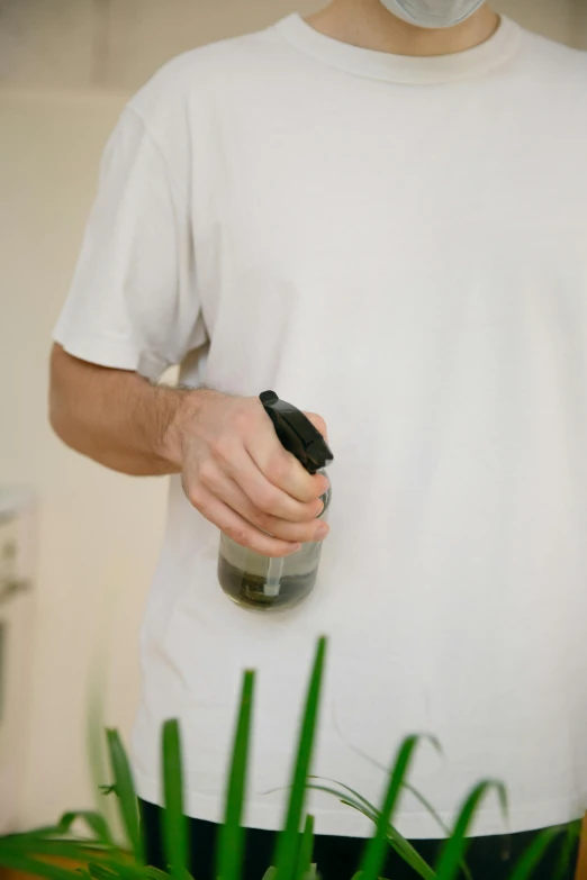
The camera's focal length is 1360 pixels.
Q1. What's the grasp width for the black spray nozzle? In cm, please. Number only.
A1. 2.6

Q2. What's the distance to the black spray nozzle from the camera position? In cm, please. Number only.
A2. 96.9

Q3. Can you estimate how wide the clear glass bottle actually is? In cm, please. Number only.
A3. 8.4

